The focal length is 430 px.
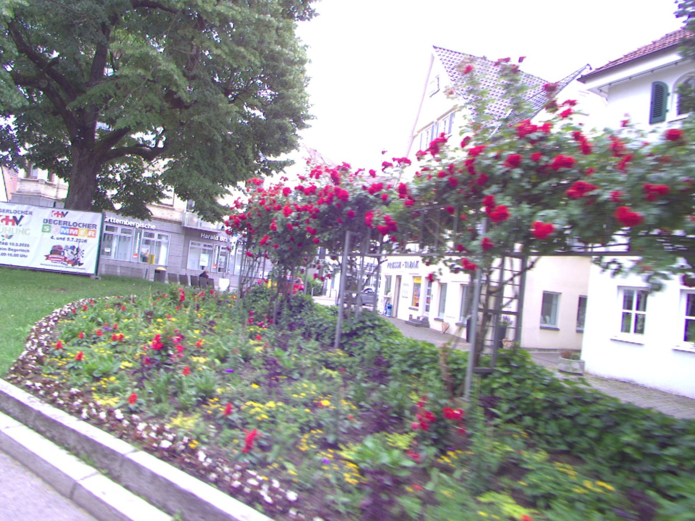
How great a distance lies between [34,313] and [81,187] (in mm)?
8529

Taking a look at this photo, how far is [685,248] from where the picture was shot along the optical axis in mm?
2687

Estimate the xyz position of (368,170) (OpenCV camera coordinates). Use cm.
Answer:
(26, -109, 549)

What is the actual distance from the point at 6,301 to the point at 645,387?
13633mm

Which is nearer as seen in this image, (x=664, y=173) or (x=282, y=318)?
(x=664, y=173)

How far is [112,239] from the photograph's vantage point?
87.9 feet

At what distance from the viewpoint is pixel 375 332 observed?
5586mm

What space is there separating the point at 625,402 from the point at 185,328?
28.3 ft

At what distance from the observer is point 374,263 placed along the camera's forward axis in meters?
6.10

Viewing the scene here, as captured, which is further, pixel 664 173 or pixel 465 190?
pixel 465 190

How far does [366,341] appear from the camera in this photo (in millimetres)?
5474

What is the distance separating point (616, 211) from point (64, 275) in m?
14.0

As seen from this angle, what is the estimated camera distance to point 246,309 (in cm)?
823

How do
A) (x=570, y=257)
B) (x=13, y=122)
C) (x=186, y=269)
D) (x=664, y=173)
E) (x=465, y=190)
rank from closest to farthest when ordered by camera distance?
(x=664, y=173) → (x=570, y=257) → (x=465, y=190) → (x=13, y=122) → (x=186, y=269)

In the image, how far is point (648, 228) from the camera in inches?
94.4

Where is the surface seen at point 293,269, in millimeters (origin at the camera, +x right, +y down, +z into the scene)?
(-971, 162, 7561)

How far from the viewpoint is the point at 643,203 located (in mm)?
2498

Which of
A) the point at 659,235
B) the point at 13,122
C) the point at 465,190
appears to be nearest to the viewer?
the point at 659,235

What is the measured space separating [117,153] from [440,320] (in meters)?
14.6

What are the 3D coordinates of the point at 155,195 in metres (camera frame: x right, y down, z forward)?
(-8.43, -2.74, 18.41)

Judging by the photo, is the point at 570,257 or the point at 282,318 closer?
the point at 570,257

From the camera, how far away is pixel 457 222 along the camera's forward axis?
4793 mm

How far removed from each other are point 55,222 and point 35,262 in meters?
1.26
